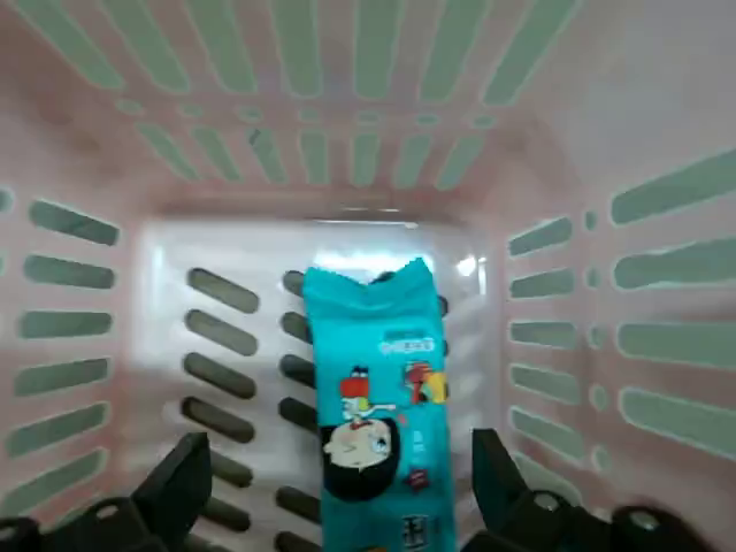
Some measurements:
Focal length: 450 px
**Seen from the camera, which is farther off, point (378,22) or the teal snack near (386,390)?**
teal snack near (386,390)

**What's the camera's distance to point (60,175)? Measure in metres. Roughly is fine.**
0.14

**Report the point-to-point distance between point (541,74) and the teal snack near (386,390). Measure in metres. Roughly is fine.**
0.11

**In this photo, does point (541,74) lie less than 0.23 metres from the point the shot was taken from?**
Yes.

**Tell me the distance from the viewpoint to point (350,315). Measure in metres. Roughly is fine.**
0.16

**Please compute the straight-line distance between point (604,76) and point (345,347). Measure in metres. Roughly is fine.**
0.11

**depth of point (345,347)
Measure in metres. Roughly is fine.**
0.16

